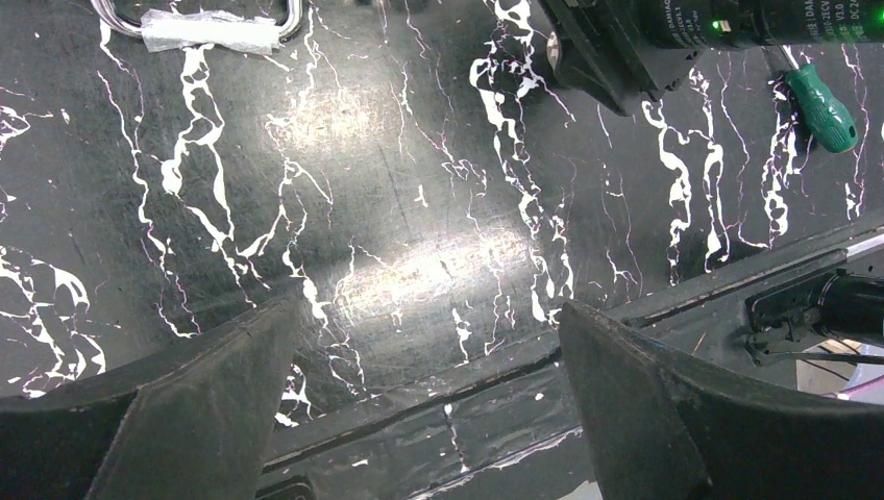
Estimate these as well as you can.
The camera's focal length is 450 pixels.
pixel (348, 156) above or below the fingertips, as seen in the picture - Above.
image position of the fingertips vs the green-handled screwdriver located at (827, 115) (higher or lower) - Lower.
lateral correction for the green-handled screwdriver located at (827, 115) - Right by 34 cm.
